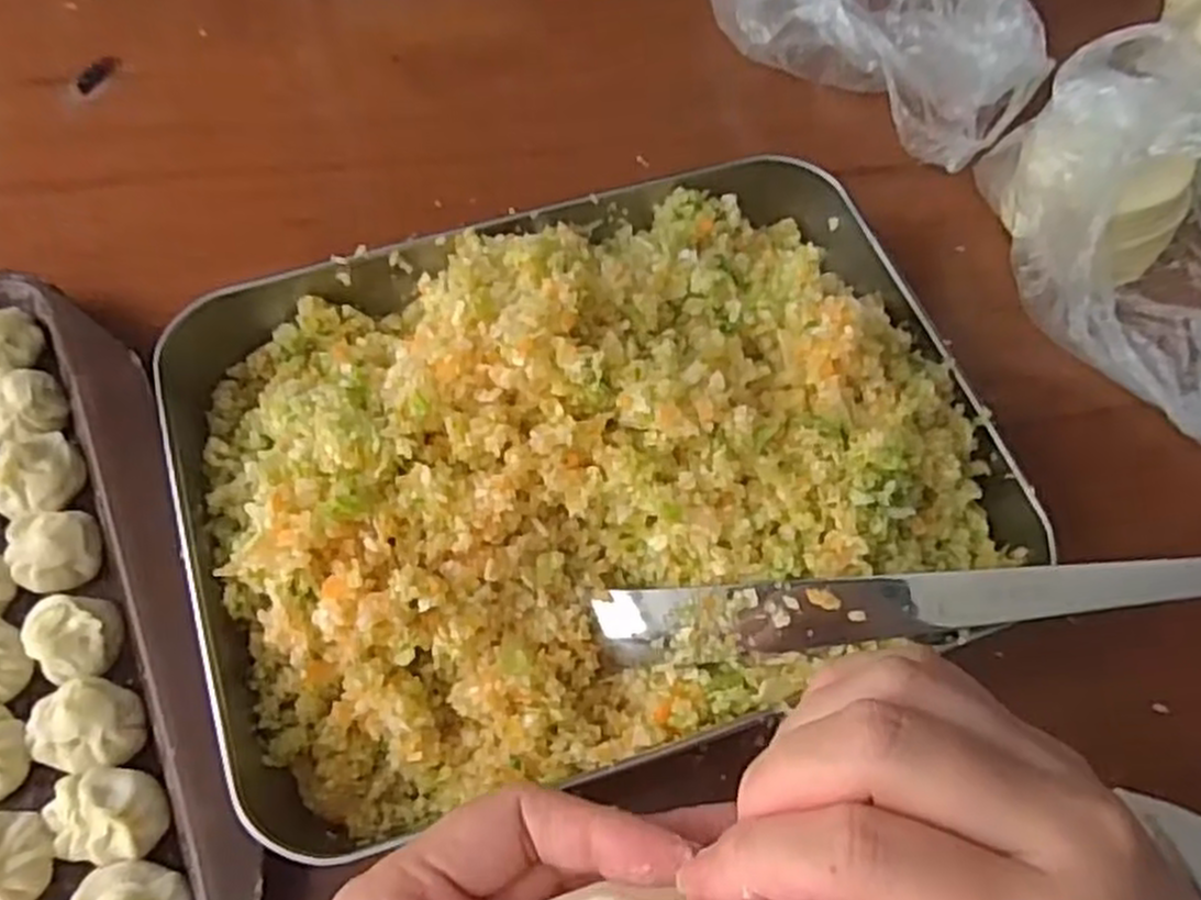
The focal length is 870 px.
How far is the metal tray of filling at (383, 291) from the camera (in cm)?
28.0
